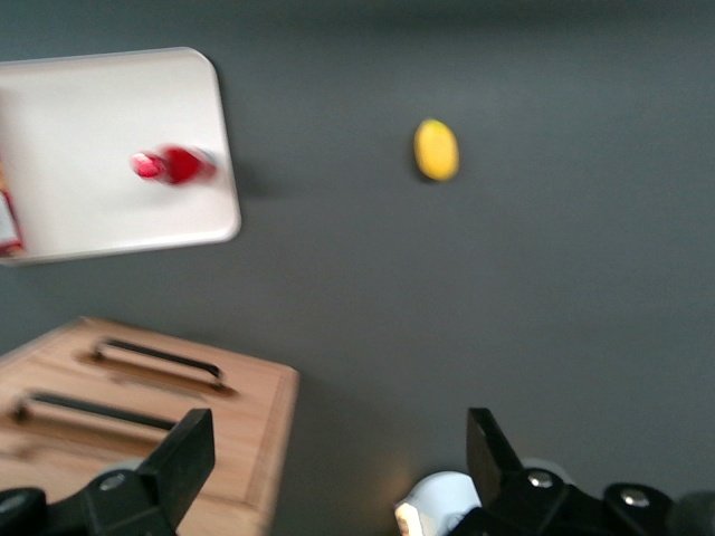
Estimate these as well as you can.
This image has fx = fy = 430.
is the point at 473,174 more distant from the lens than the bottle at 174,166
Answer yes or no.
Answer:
yes
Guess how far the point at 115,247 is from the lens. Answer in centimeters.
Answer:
roughly 63.8 cm
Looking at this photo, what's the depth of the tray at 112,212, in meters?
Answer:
roughly 0.627 m
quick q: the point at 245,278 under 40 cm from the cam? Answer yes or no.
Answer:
no
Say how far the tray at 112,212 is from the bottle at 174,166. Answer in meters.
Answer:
roughly 0.200 m
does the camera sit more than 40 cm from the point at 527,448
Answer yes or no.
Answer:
yes
